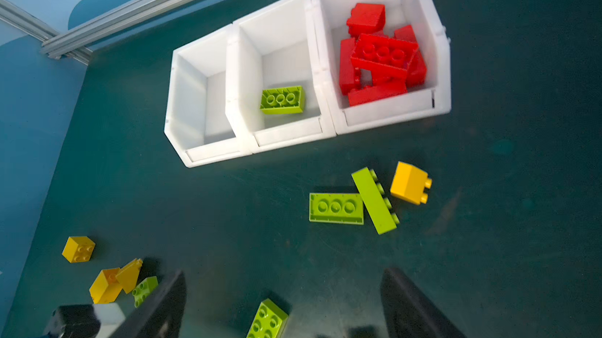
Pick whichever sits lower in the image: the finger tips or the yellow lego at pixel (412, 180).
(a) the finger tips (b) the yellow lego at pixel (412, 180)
a
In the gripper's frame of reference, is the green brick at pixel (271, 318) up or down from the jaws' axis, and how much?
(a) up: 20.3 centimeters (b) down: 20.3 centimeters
b
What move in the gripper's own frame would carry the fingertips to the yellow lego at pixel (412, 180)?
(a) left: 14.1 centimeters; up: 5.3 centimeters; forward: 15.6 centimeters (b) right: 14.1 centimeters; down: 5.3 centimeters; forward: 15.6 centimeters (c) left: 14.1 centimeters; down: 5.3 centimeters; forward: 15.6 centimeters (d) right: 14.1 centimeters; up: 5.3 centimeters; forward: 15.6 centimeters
b
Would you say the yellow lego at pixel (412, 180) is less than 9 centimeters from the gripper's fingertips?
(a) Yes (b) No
b
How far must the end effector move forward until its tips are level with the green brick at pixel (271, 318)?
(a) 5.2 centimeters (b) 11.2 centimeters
b
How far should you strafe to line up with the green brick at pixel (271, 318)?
Left: 0.6 centimeters
